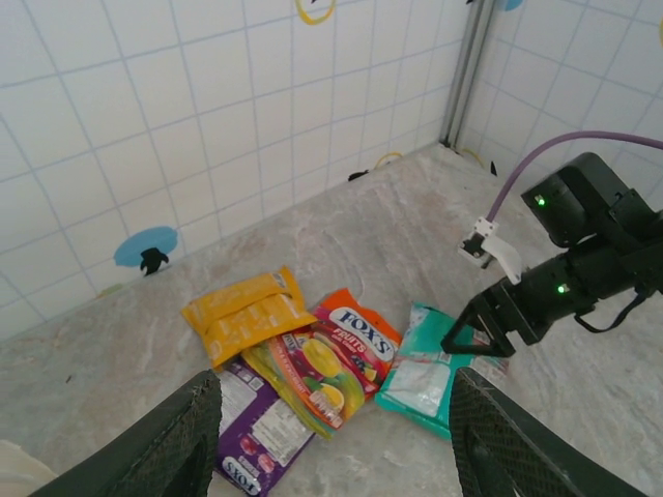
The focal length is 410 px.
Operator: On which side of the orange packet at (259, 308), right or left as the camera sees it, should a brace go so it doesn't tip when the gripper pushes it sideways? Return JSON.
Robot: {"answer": "left"}
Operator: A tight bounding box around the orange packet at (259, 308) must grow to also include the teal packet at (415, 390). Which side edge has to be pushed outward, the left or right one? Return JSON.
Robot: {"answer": "right"}
